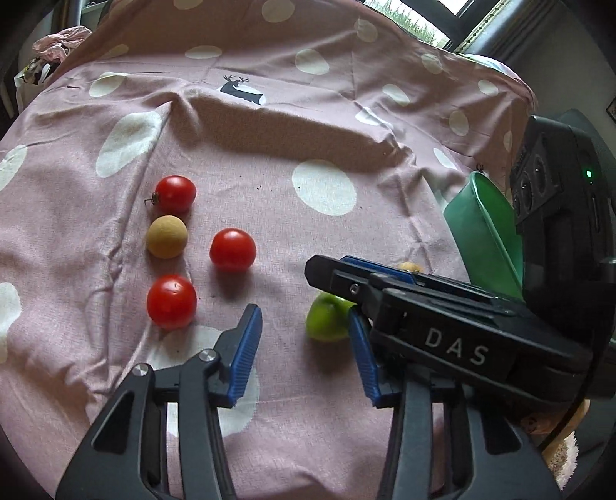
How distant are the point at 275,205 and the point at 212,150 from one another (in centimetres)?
7.9

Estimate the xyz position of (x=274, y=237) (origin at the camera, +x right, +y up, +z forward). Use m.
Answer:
(-0.026, 0.011, 0.172)

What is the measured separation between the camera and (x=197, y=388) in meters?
0.060

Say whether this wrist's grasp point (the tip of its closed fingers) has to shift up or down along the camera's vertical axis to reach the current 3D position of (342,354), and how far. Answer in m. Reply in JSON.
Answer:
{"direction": "down", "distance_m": 0.034}

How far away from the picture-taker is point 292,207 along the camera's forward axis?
0.629 feet

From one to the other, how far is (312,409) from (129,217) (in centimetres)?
16.1

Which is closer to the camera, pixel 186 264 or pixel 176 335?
pixel 176 335

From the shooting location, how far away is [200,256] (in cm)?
14.3

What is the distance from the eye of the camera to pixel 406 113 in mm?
406

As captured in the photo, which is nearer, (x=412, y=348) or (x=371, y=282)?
(x=412, y=348)

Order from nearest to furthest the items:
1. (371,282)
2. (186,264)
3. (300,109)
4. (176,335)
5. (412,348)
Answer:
(412,348)
(371,282)
(176,335)
(186,264)
(300,109)

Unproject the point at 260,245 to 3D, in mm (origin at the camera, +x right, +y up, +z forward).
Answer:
(-34, 5, 164)

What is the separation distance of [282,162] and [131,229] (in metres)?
0.148

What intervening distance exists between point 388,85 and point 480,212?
0.394 meters

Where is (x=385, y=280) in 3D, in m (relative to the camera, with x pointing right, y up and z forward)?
(0.029, -0.011, 0.086)

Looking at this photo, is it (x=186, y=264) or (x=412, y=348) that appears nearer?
(x=412, y=348)

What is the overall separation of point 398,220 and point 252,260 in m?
0.159

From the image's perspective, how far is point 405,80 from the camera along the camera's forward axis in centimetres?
41.0

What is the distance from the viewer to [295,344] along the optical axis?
14.0 cm

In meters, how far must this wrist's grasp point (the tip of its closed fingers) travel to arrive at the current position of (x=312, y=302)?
0.027

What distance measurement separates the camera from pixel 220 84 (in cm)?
24.0

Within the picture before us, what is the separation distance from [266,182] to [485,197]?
1.005 feet

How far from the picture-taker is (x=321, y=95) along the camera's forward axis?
30.5cm

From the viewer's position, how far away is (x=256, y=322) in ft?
0.351

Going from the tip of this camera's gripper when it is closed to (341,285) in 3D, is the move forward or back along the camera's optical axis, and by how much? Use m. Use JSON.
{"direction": "back", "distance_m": 0.021}

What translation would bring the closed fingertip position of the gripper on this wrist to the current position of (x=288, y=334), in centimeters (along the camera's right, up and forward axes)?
(-1.3, -1.7, 1.1)

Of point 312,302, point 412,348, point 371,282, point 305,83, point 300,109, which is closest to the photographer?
point 412,348
